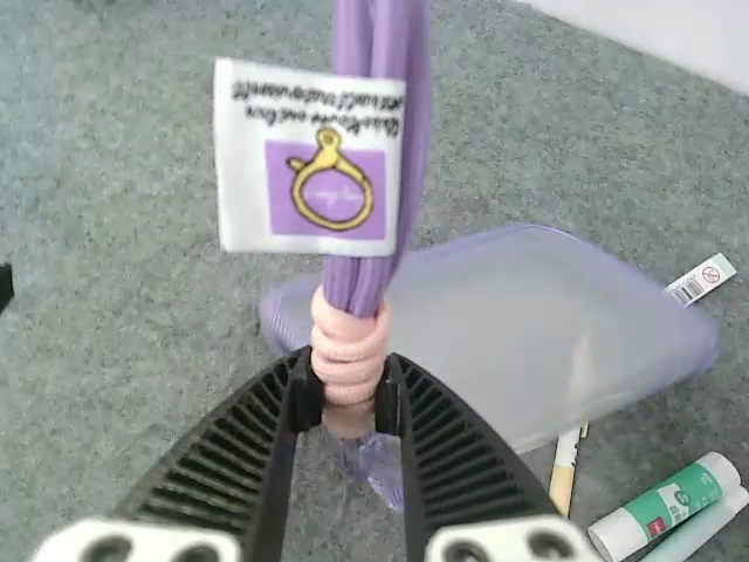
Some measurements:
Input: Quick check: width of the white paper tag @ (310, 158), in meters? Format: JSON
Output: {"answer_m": 0.03}
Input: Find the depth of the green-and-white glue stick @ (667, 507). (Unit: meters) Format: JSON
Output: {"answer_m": 0.27}
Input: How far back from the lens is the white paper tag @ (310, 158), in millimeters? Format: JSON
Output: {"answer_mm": 84}
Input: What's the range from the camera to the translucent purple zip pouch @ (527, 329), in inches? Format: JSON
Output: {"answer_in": 12}
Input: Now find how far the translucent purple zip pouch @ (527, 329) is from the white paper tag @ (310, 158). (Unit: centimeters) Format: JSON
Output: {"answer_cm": 24}
